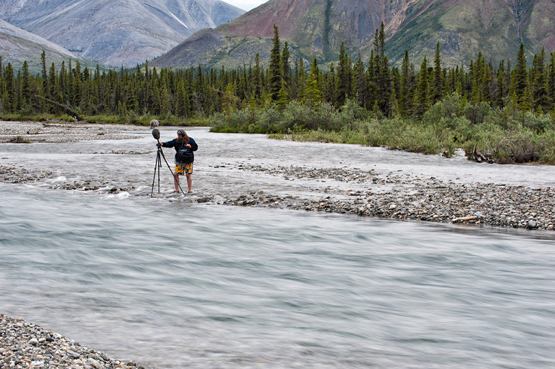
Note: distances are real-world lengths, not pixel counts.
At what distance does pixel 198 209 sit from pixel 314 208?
3.00 m

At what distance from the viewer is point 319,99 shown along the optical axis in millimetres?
66125

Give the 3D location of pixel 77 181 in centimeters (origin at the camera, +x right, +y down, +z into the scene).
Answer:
(-695, -10, 1697)

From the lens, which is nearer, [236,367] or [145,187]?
[236,367]

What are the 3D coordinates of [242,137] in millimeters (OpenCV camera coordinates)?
(-3114, -4185, 43875)

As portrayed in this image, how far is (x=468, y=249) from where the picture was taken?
9.05 m

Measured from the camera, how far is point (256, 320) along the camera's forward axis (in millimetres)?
5988

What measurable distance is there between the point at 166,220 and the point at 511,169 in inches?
580

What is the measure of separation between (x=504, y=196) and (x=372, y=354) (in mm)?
9439

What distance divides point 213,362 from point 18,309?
109 inches

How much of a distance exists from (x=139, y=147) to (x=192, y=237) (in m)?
23.2

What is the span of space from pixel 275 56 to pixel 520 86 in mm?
39622

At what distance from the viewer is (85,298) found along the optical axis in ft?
21.0

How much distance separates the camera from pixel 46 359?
4.19 m

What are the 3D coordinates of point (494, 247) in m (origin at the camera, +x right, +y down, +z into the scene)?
(4.06, 1.17, 9.15)

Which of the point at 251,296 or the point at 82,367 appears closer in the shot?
the point at 82,367

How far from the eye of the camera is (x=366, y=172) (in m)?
18.9

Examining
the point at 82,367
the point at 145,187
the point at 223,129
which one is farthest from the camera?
the point at 223,129

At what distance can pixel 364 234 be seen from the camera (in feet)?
33.3

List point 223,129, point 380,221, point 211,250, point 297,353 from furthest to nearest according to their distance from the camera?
point 223,129 → point 380,221 → point 211,250 → point 297,353

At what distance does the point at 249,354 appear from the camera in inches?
193

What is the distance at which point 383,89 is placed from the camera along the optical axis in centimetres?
7362

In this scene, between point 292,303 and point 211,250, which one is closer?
point 292,303
